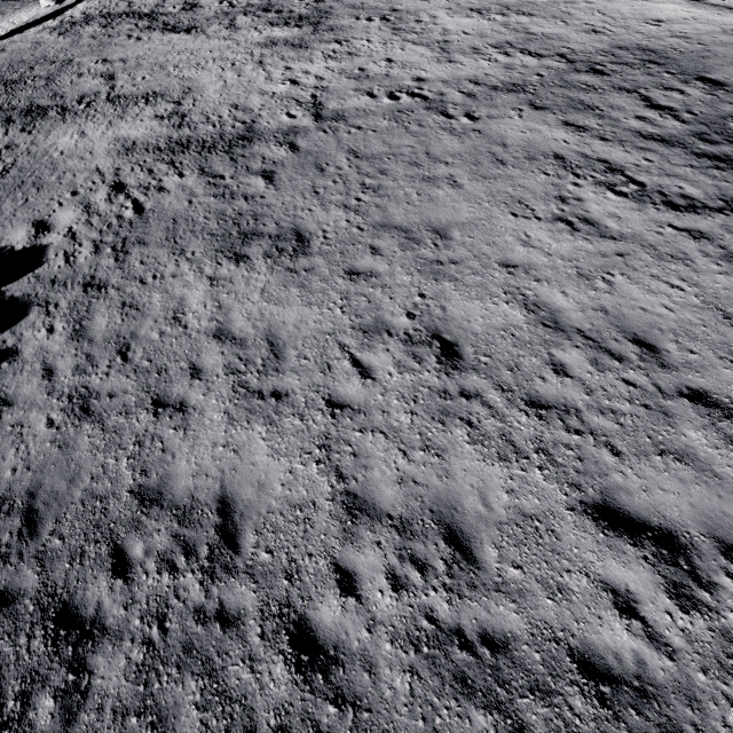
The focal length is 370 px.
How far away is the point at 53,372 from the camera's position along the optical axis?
30.9ft

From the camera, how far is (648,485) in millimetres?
6215

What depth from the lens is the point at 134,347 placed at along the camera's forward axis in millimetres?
9586

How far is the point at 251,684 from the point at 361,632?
172 centimetres

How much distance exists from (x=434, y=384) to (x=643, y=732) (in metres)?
5.68

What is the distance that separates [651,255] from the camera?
30.1 ft

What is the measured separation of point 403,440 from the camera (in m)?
7.23

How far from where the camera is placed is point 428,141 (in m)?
13.6

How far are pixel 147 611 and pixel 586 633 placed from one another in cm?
685

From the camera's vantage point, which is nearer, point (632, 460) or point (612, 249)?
point (632, 460)

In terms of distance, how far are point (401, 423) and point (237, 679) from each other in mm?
4790

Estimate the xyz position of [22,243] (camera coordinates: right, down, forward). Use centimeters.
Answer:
(-1222, -437, 1301)

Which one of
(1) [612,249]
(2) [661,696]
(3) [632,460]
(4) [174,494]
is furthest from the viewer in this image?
(1) [612,249]

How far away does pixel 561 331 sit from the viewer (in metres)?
8.24

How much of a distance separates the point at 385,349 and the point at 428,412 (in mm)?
1899

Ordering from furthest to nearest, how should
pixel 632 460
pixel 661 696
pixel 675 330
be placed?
pixel 675 330 → pixel 632 460 → pixel 661 696

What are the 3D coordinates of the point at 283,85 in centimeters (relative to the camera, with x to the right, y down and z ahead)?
(-414, -1401, 1827)

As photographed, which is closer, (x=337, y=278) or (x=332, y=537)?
(x=332, y=537)

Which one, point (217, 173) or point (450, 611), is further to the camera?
point (217, 173)

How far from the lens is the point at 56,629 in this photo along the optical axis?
6.07 m

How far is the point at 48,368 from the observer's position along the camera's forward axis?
9531mm

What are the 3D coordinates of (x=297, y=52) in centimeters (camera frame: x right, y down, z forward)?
(-392, -1779, 2073)

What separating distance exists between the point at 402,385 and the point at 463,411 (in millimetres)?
1387
